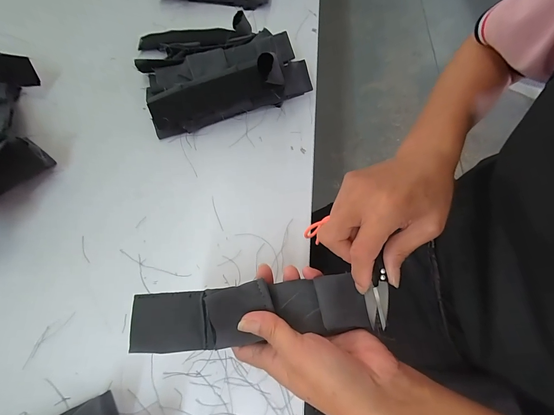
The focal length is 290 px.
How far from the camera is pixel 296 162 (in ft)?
1.344

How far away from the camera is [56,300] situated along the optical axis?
1.029 ft

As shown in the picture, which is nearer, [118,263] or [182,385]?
[182,385]

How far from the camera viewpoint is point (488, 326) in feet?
0.777

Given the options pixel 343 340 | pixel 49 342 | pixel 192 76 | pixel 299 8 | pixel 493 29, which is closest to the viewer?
pixel 343 340

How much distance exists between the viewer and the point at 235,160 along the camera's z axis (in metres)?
0.409

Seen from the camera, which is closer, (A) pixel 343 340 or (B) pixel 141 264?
(A) pixel 343 340

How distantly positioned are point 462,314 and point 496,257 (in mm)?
72

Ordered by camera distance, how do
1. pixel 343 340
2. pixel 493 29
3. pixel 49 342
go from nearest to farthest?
pixel 343 340 → pixel 493 29 → pixel 49 342

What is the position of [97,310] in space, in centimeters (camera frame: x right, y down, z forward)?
(-19.7, 11.3, 31.2)

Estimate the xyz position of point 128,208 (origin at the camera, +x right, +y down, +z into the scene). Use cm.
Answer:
(-19.1, 0.1, 36.7)

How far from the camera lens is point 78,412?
0.248 metres

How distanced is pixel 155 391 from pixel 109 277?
13.2 centimetres

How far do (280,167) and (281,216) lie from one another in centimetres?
7.7

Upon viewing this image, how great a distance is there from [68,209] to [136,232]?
9.6 cm

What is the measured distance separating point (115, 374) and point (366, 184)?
11.91 inches

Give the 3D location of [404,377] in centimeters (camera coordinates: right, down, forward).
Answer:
(8.2, 11.0, 18.5)

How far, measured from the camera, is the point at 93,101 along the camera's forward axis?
0.433m

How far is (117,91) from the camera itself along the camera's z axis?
441mm

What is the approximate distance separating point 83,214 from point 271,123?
11.08 inches

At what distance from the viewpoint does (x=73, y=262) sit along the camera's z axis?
330 millimetres

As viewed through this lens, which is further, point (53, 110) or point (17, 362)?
point (53, 110)

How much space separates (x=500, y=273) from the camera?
0.724 feet
